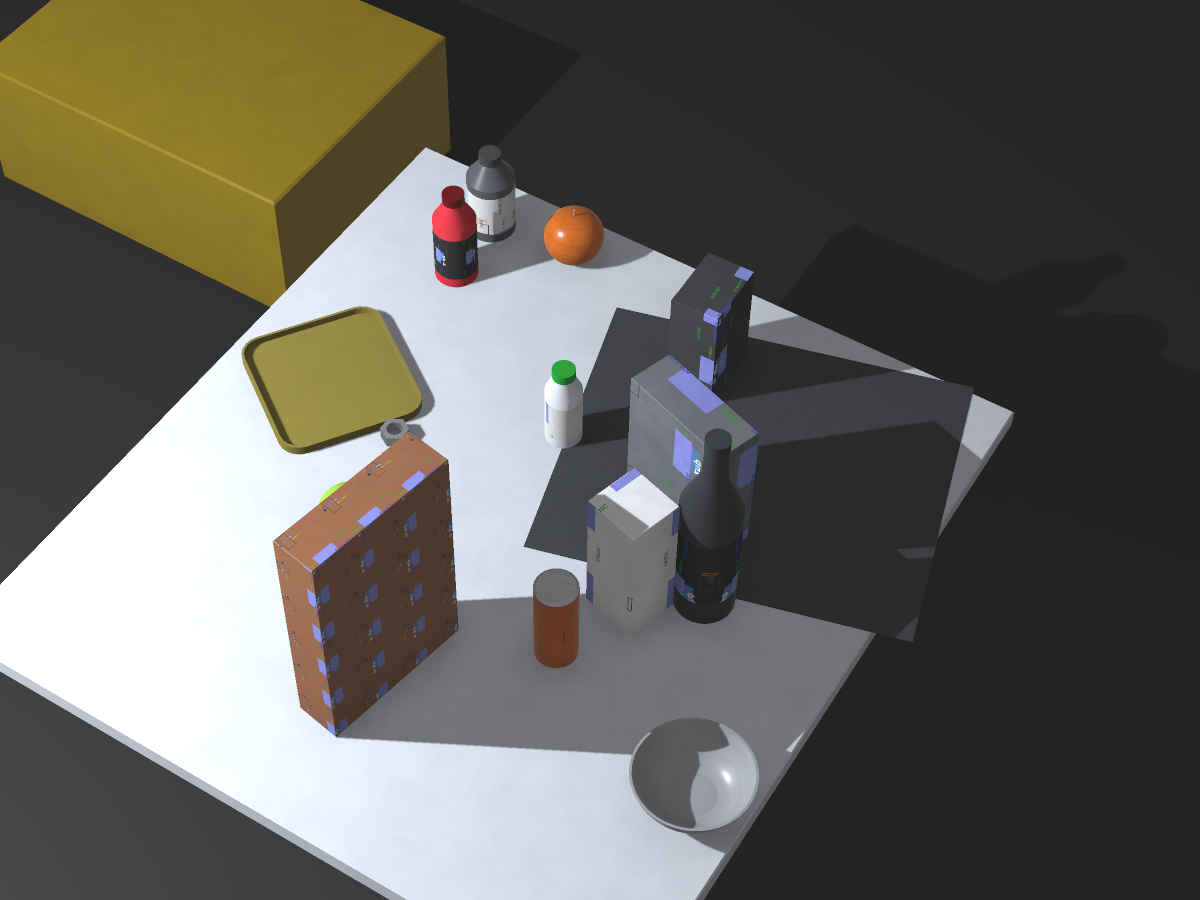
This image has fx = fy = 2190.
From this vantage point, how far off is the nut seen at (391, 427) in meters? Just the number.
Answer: 2.78
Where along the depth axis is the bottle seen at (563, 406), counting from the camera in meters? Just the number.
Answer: 2.71
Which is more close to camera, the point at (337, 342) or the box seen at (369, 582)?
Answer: box seen at (369, 582)
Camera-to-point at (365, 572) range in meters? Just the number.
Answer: 2.34
